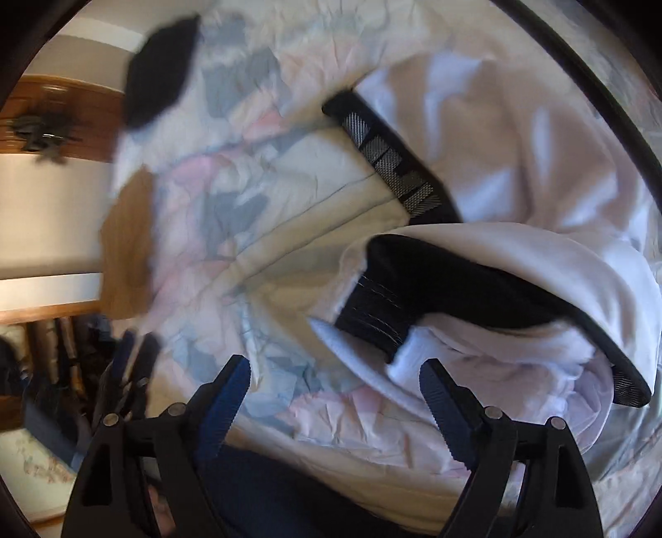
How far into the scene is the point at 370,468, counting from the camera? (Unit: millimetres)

239 millimetres

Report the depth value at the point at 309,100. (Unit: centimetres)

22.5 centimetres

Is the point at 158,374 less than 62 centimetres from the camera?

Yes

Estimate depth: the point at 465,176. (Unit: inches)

6.8 inches

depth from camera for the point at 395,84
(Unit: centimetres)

17.9 centimetres

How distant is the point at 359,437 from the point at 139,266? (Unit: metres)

0.388 metres

